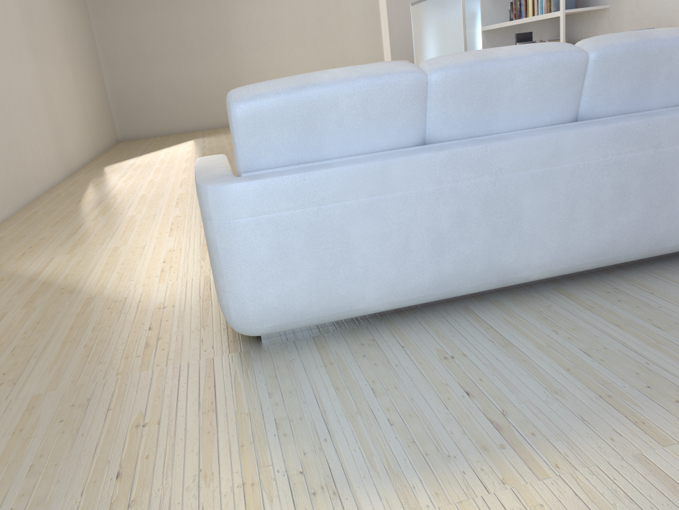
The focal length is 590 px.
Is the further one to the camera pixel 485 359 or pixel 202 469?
pixel 485 359

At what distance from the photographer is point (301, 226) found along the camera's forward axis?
1834mm

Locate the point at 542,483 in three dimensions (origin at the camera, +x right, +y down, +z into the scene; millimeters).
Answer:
(417, 470, 1211)

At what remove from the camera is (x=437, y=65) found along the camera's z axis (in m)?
1.90

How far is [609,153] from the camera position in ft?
6.57

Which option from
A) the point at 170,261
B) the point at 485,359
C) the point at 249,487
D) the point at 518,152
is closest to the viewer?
the point at 249,487

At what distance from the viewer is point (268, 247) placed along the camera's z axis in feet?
6.00

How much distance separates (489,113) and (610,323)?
78 centimetres

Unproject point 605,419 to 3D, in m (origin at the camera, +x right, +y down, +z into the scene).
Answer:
(0.63, 0.39, 1.39)

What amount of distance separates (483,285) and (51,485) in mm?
1432

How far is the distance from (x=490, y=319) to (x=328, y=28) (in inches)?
424

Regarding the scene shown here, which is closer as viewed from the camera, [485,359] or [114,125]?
[485,359]

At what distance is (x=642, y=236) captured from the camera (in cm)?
213

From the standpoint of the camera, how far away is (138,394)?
1774 millimetres

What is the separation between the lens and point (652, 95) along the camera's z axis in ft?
6.93

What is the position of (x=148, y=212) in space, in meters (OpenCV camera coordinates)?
(-1.42, -0.31, 4.39)

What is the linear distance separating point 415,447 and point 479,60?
1.24 meters

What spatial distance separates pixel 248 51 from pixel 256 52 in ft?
0.51

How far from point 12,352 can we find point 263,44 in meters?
10.3

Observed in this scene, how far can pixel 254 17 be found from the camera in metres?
11.3

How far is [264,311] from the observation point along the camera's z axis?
1888mm

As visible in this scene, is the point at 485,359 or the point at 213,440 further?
the point at 485,359

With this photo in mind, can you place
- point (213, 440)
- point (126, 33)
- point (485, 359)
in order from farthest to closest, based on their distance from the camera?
point (126, 33) → point (485, 359) → point (213, 440)
